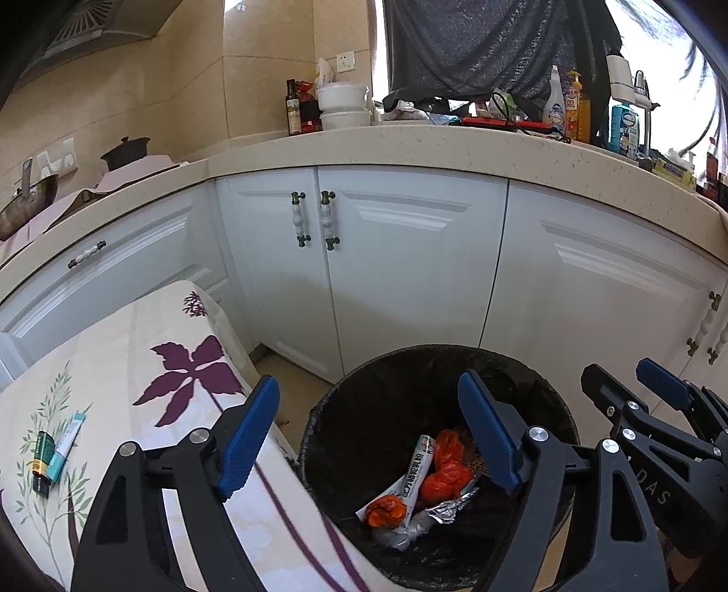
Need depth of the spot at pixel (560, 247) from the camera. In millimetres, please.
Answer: Around 318 millimetres.
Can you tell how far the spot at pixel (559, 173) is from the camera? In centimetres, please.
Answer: Around 24.9 centimetres.
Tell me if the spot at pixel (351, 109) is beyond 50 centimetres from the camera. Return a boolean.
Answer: True
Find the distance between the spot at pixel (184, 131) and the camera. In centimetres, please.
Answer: Around 78.5 centimetres.
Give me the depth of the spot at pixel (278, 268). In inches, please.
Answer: Around 27.0 inches.
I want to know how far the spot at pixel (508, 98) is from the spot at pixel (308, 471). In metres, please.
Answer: Around 0.969 metres.
